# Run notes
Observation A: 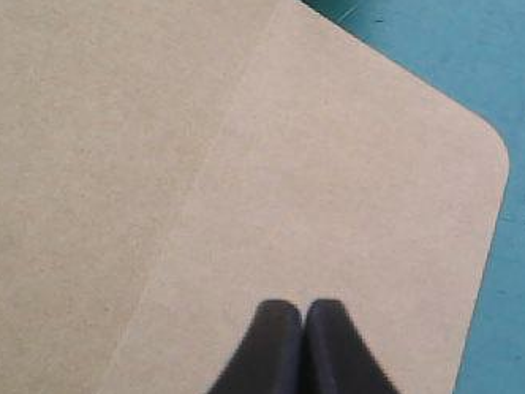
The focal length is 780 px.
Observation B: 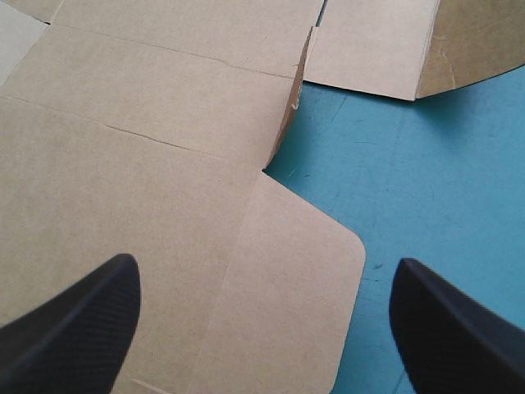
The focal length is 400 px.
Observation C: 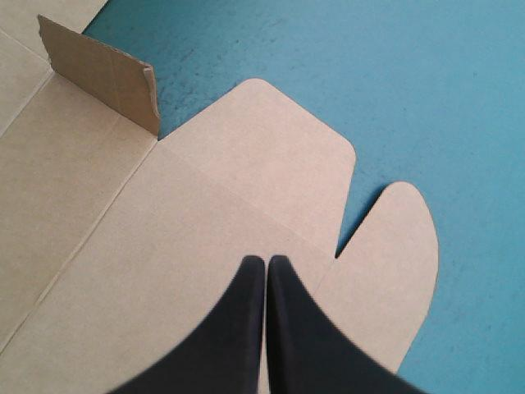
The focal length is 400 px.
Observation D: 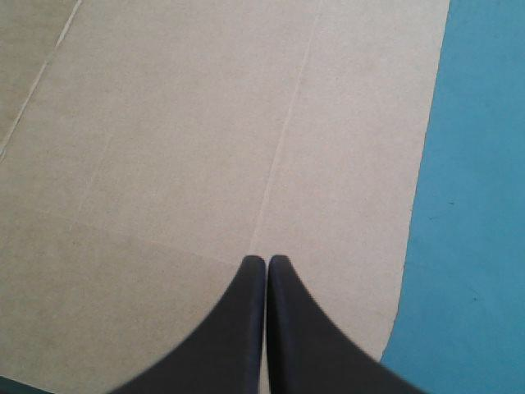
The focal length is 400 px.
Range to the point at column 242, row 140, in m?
0.292 m.

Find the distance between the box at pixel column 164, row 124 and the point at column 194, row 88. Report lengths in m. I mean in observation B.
0.046 m.

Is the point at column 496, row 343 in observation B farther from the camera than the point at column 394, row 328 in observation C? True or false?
False.

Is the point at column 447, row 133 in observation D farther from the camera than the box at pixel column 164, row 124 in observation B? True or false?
False.

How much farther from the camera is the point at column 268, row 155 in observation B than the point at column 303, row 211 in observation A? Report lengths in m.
0.089 m.

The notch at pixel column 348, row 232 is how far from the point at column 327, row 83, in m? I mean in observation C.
0.139 m.

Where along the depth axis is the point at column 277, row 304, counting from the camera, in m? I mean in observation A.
0.118 m.

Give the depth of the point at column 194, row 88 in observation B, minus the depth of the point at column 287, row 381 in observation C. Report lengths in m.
0.323 m.

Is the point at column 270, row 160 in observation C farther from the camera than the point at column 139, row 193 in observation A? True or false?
True.

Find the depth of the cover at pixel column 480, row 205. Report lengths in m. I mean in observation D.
0.282 m.

